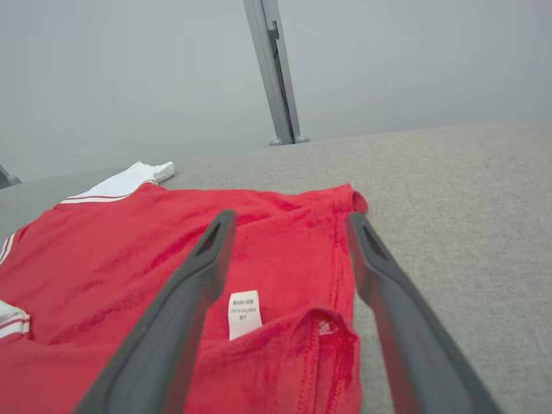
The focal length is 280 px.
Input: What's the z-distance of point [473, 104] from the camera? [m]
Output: 0.586 m
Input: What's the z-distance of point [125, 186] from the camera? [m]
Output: 0.410 m
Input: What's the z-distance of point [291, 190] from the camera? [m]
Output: 0.315 m
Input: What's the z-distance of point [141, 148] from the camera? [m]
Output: 0.830 m
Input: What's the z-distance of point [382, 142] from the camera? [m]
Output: 0.379 m
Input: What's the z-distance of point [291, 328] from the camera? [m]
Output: 0.158 m
